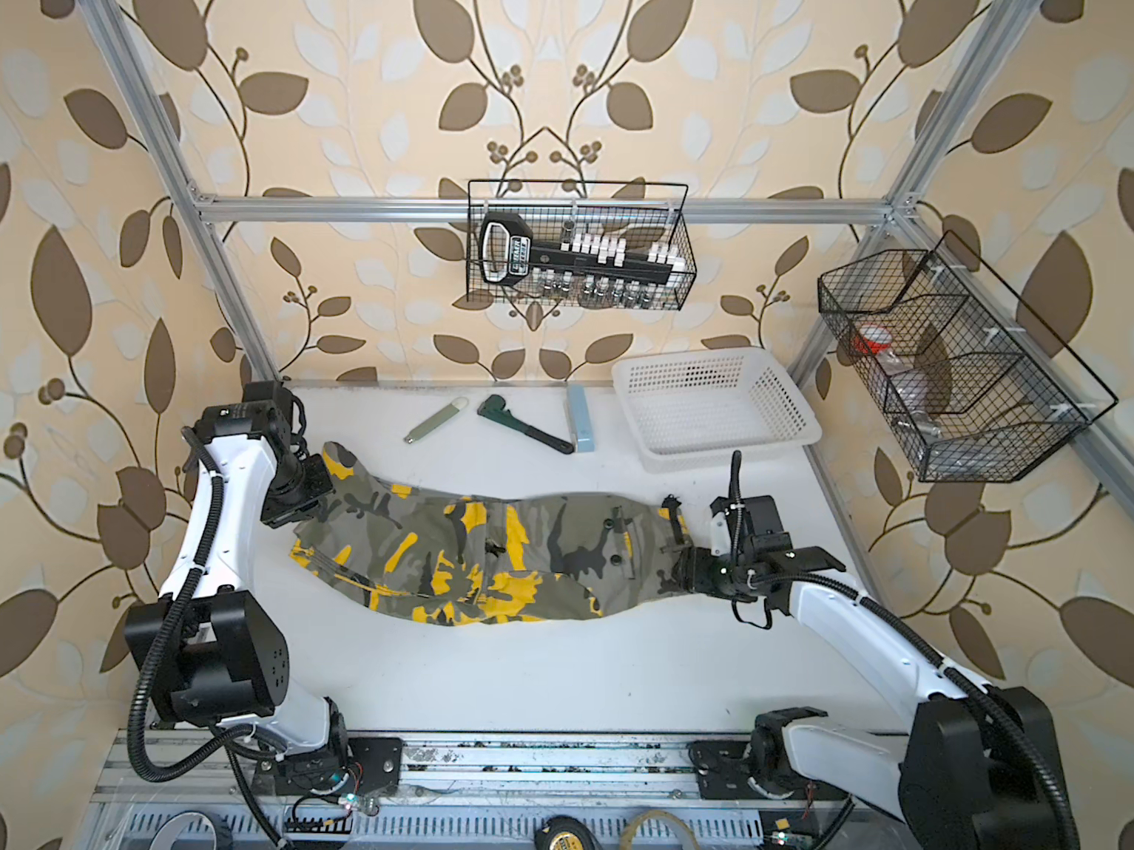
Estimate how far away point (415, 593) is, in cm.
88.0
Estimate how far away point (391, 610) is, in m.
0.866
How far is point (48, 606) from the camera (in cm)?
67.3
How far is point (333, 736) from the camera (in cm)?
67.4
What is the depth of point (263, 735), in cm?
54.3
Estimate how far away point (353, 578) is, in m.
0.856
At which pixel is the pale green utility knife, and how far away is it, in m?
(445, 413), 1.170 m
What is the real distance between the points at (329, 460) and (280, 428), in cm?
29.0
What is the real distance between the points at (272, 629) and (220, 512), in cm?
11.5
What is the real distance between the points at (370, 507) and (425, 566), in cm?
13.7
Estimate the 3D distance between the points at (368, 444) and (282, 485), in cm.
58.6
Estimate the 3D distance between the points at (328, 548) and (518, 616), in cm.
31.4
